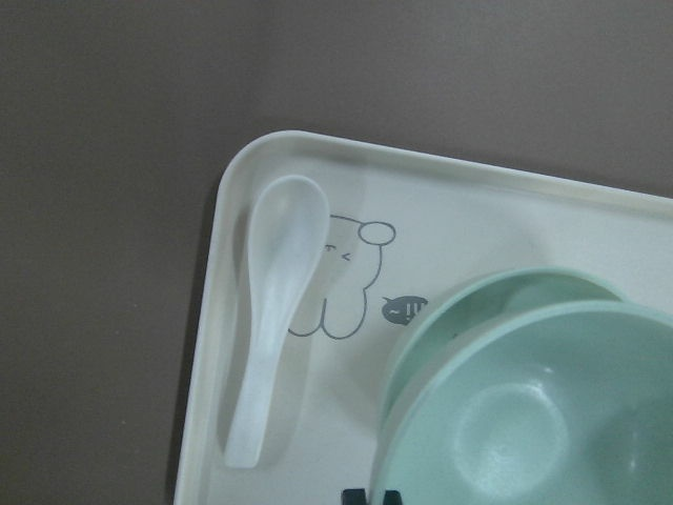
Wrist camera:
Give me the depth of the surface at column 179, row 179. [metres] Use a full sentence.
Along the camera's viewing axis, the surface at column 179, row 179 is 0.23 metres out.
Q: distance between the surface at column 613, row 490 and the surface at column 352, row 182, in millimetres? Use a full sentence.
The distance separating the surface at column 613, row 490 and the surface at column 352, row 182 is roughly 181 millimetres.
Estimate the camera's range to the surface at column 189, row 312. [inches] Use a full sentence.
In camera coordinates, the surface at column 189, row 312 has a depth of 9 inches.
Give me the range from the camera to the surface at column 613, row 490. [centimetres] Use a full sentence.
The distance from the camera to the surface at column 613, row 490 is 21 centimetres.
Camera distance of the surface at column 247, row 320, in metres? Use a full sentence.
The surface at column 247, row 320 is at a depth of 0.24 metres.
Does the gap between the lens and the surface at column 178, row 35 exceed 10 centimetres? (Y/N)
Y
